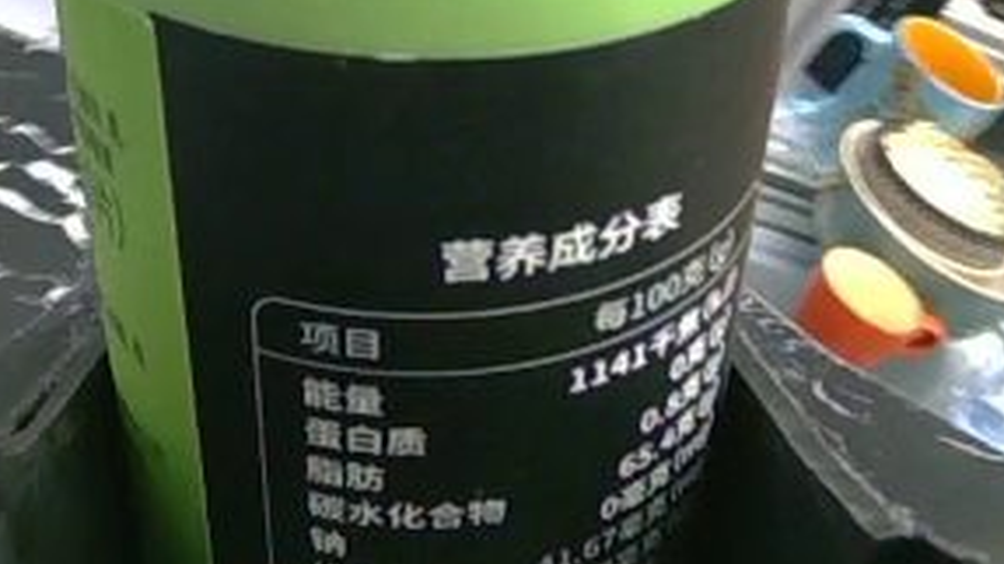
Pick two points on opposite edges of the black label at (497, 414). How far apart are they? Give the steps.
Real span ≈ 3.6 cm
Edges: (205, 439), (714, 396)
Span in pixels = √((714 - 205)² + (439 - 396)²) = 511 px
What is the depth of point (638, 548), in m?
0.100
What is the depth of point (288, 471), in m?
0.090
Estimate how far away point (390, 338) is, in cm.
8.2
